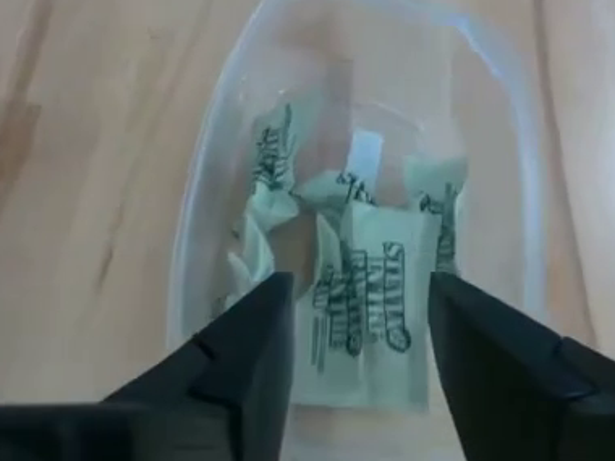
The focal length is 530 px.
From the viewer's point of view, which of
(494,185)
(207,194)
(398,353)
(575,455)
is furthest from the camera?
(494,185)

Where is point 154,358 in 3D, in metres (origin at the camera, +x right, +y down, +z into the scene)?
(-0.046, 0.038, 0.161)

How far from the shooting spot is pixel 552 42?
0.793 ft

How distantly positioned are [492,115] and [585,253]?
0.220 ft

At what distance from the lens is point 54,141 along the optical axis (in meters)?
0.177

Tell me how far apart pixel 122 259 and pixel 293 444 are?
0.078 m

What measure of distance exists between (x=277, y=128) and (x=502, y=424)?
0.127m

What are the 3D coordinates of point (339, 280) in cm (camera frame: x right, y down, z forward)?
(1.0, 1.5, 16.0)

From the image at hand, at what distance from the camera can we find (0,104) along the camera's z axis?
17.7 centimetres

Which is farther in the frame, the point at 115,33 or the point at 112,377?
the point at 115,33

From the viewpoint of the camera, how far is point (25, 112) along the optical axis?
0.178 m

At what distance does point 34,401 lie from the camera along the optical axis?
5.93 inches

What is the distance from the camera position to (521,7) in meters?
0.246

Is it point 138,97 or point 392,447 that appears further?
point 138,97

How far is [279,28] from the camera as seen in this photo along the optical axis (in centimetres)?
21.1

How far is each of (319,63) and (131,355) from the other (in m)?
0.128

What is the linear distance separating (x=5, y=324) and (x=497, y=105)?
0.198m

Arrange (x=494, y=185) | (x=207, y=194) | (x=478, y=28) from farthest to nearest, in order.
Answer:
(x=478, y=28) → (x=494, y=185) → (x=207, y=194)

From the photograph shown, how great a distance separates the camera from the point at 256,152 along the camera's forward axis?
0.592 ft

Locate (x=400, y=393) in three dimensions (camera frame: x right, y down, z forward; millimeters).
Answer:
(27, 46, 150)

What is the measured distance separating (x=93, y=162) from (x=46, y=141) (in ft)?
0.055

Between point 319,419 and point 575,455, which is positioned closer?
point 575,455

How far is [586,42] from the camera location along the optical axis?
247mm
